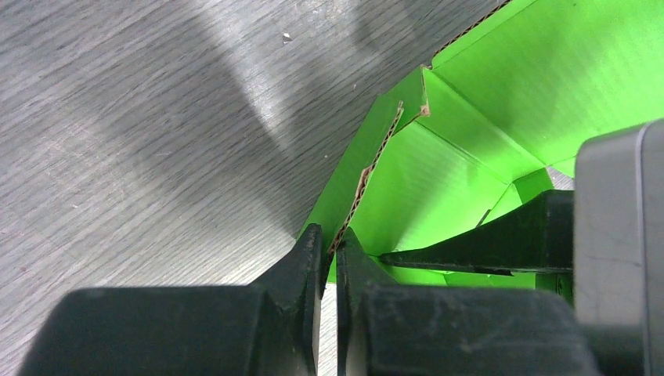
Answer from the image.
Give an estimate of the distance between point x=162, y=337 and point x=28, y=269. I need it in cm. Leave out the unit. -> 13.1
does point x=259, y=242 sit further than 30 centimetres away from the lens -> nope
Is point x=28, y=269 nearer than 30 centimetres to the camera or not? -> yep
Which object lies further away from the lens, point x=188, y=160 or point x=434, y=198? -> point x=434, y=198
